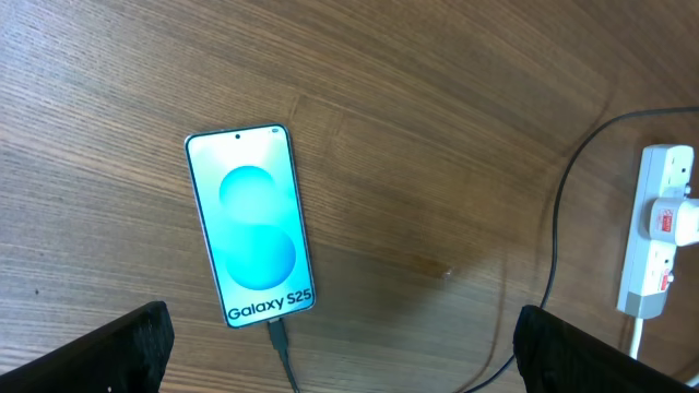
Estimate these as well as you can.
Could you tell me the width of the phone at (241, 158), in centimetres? 7.0 cm
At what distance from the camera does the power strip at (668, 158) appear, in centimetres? 38.1 cm
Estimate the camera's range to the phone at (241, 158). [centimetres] 24.7 cm
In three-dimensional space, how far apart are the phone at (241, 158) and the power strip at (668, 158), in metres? 0.443 m
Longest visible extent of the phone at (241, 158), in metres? 0.144 m
